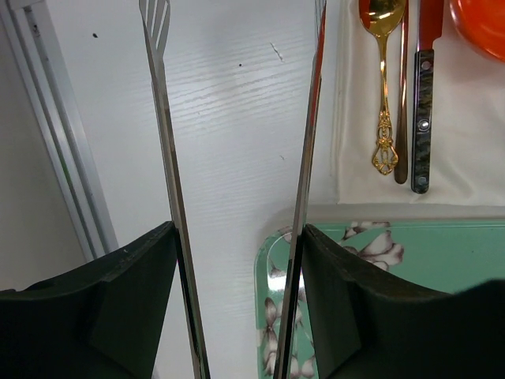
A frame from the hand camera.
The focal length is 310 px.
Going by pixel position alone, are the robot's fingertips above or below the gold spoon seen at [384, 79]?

below

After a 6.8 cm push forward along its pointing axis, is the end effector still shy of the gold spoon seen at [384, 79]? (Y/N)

Y

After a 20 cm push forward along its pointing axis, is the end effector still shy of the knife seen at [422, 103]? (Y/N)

N

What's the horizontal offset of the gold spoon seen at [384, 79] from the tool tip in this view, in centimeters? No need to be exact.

right 12

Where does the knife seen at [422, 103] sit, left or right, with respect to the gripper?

right

